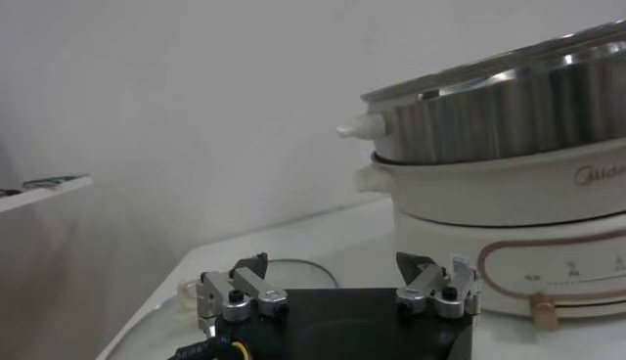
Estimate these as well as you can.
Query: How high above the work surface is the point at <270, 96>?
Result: 26.9 centimetres
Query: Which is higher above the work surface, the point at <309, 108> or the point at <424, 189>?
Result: the point at <309, 108>
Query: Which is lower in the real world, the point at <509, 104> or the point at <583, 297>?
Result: the point at <583, 297>
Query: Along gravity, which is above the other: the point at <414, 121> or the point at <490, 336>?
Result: the point at <414, 121>
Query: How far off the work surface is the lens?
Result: 20.6 centimetres
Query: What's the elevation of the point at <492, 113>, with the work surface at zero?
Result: 17.5 centimetres
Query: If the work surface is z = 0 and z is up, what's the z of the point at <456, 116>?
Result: 17.9 centimetres
